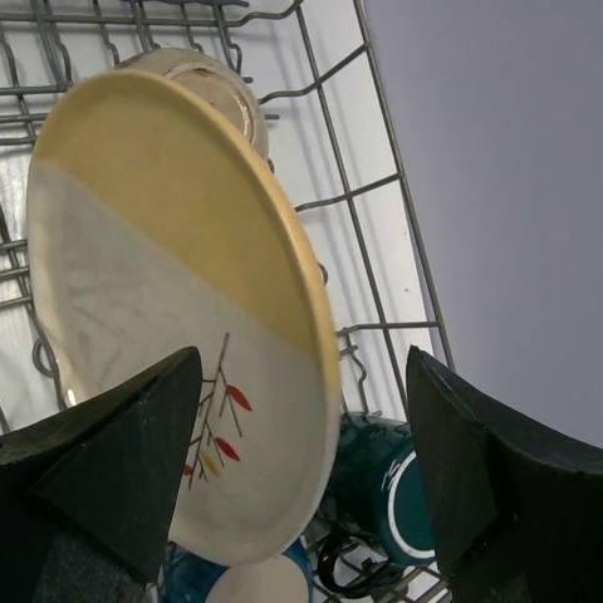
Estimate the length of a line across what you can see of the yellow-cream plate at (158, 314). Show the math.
Real span ≈ 20.4 cm
Edge pixels: (94, 76), (279, 551)
Span in the image = √((279 - 94)² + (551 - 76)²) = 510 px
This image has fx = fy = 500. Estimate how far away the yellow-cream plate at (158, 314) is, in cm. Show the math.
Depth = focal length · real span / span in the image = 500 · 20.4 / 510 = 20.0 cm
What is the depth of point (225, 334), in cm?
19.1
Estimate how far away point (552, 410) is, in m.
0.37
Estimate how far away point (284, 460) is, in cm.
18.8
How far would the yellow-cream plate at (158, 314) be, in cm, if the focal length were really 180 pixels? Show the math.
Depth = focal length · real span / span in the image = 180 · 20.4 / 510 = 7.2 cm
